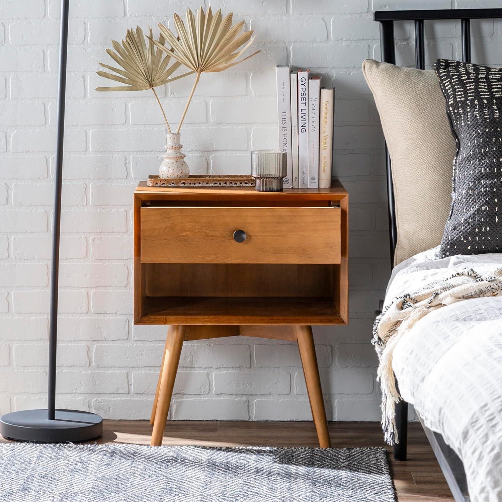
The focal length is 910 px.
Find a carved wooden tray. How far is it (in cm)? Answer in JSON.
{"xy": [203, 181], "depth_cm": 220.1}
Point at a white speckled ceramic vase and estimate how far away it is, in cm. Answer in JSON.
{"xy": [173, 159], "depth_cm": 223.4}
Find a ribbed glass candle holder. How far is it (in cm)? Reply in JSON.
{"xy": [268, 169], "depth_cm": 216.4}
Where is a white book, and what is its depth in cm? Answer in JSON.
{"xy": [284, 119], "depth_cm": 219.8}
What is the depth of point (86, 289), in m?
2.404
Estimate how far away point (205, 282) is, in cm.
235.6
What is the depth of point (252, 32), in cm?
228.4
